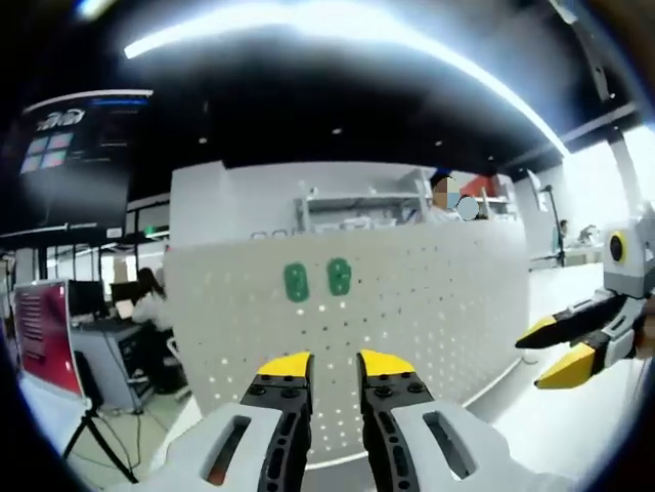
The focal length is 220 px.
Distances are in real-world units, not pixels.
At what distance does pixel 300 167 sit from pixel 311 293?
2852mm

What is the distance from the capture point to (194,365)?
0.668 ft

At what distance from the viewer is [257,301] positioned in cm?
23.3

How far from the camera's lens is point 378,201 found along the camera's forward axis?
8.604ft

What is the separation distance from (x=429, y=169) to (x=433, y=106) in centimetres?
143.6

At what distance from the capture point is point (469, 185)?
3.474 metres

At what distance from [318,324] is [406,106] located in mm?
2622

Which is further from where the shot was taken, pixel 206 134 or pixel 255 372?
pixel 206 134

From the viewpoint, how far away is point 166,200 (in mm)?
2680

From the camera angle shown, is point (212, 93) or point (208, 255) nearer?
point (208, 255)

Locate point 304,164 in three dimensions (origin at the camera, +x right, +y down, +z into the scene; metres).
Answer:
(-0.379, -1.187, 2.826)

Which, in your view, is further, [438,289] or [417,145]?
[417,145]

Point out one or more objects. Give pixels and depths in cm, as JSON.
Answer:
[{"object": "white pegboard", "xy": [431, 308], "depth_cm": 28.7}]

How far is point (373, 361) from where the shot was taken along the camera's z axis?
93mm

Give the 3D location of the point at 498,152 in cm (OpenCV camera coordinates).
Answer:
(309.1, -181.9, 282.9)

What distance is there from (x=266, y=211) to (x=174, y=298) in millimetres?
2577

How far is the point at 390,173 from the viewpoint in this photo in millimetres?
3141

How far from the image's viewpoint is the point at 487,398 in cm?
28.5
